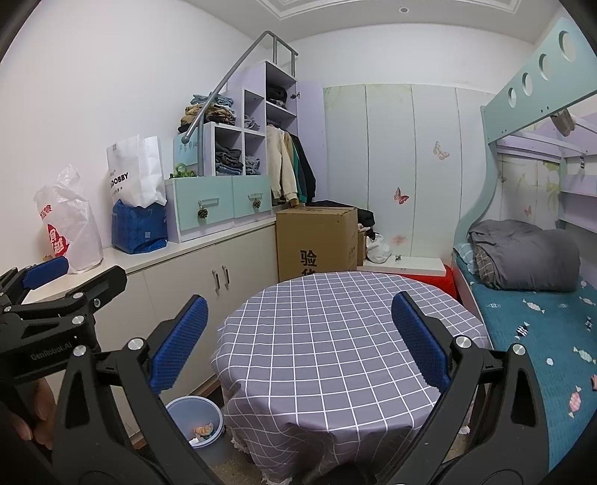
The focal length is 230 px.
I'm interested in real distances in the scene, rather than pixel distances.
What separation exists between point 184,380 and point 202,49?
2.118 m

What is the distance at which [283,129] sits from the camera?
196.1cm

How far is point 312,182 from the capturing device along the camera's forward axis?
1759 millimetres

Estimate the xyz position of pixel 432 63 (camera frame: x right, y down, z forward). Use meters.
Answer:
(1.145, -1.442, 1.338)

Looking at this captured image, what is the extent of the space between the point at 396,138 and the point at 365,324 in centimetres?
164.7

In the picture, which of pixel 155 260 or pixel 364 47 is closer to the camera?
pixel 155 260

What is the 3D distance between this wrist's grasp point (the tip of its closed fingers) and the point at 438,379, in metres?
0.088

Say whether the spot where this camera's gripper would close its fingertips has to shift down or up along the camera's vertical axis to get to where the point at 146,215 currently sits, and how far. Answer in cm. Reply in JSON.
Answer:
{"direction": "up", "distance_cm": 9.7}

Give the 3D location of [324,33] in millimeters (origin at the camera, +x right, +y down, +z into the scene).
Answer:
(246, -1980, 1670)

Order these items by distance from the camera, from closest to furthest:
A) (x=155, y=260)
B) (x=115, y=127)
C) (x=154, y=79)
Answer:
1. (x=155, y=260)
2. (x=115, y=127)
3. (x=154, y=79)

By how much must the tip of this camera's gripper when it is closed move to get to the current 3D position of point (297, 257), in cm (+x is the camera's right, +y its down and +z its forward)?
(-1.8, 13.4, 128.8)

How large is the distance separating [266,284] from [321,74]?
1.883 metres

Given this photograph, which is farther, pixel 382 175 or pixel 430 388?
pixel 382 175

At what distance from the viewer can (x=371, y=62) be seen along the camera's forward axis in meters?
1.575

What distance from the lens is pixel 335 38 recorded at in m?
1.643

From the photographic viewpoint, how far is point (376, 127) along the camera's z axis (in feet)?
5.555

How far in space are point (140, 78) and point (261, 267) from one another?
1.393m

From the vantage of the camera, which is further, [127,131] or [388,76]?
[388,76]

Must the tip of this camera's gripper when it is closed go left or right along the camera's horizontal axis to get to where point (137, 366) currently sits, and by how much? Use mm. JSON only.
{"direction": "left", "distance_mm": 54}

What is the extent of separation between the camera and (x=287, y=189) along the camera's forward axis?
156.2 cm

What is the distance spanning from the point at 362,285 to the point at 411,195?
4.399 ft

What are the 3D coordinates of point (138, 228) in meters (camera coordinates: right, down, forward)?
(-0.673, -0.009, 0.789)

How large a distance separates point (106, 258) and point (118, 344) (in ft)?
1.221

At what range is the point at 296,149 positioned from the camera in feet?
5.480

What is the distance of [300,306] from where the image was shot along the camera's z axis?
1.811 ft

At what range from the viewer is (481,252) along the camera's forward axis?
108.3 cm

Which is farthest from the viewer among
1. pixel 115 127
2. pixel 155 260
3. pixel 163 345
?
pixel 115 127
